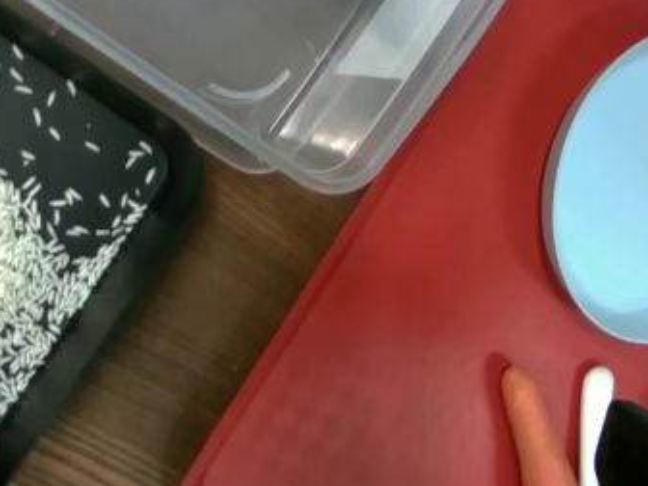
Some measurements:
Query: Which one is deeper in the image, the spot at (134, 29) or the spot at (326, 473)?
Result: The spot at (326, 473).
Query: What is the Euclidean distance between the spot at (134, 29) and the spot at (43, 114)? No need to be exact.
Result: Around 5 cm.
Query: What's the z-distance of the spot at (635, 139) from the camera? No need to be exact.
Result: Around 37 cm.
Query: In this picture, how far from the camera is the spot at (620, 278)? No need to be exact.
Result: Around 39 cm.
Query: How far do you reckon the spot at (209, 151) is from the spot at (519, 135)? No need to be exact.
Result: Around 17 cm.
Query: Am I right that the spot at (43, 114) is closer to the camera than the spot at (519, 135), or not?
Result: Yes.
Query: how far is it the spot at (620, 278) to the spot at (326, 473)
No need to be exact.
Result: Around 21 cm.
